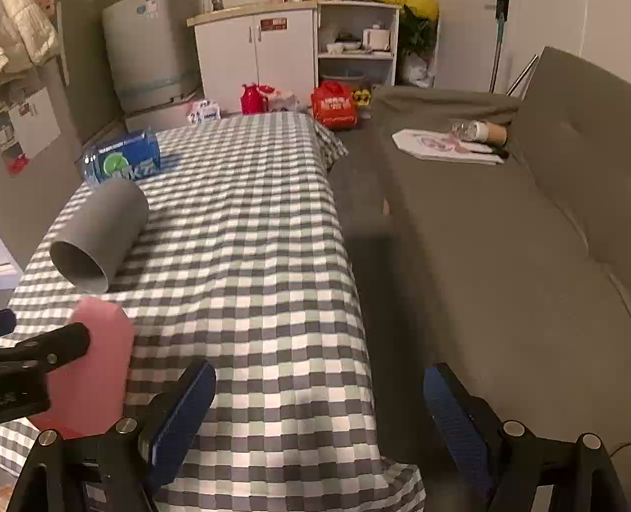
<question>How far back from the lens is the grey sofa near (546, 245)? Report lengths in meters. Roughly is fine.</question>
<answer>0.56 m.</answer>
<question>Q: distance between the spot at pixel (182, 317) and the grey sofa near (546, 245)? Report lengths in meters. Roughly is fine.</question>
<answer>0.73 m.</answer>
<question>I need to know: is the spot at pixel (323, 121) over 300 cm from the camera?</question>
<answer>Nope.</answer>
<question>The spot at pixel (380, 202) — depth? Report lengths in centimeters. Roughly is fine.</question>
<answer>119 cm.</answer>
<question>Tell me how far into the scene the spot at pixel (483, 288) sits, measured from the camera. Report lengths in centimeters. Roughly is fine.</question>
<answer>49 cm.</answer>
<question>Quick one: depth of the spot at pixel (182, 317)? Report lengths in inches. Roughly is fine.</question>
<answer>9 in.</answer>
